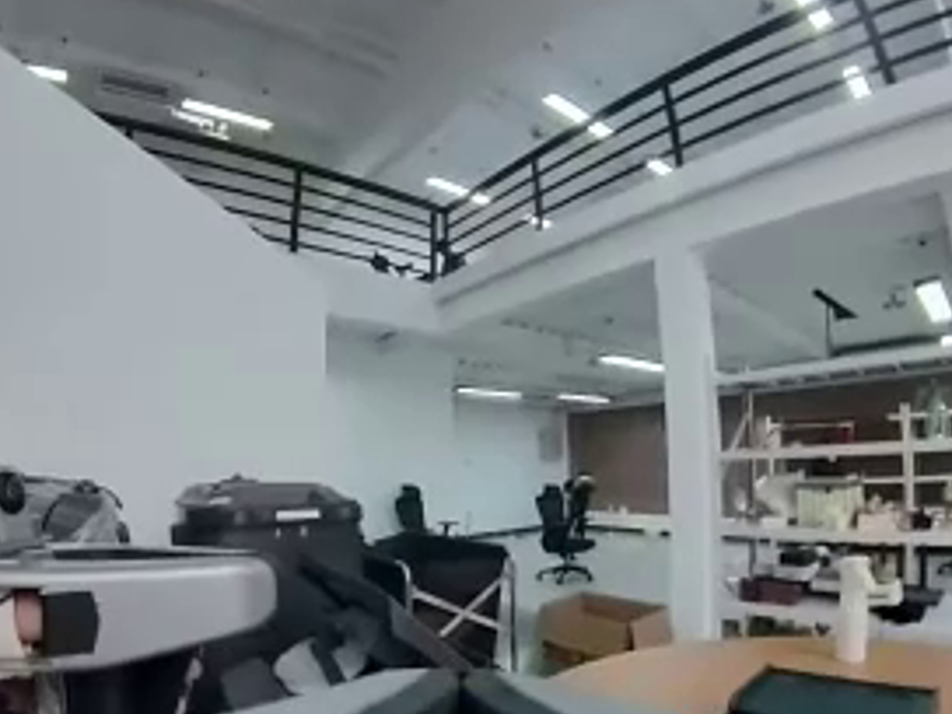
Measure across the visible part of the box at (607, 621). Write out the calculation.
Real size ~ 70.5 cm
Edges: (541, 637), (664, 608)
Size in the image = sqrt((664 - 541)**2 + (637 - 608)**2) = 126 px
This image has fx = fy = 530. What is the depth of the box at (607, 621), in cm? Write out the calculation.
Distance = focal length * real size / size in the image = 530 * 70.5 / 126 = 296.5 cm
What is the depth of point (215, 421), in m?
1.952
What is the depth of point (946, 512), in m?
2.023
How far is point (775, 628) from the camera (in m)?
2.711
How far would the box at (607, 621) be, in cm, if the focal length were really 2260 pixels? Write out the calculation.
Distance = focal length * real size / size in the image = 2260 * 70.5 / 126 = 1264.5 cm
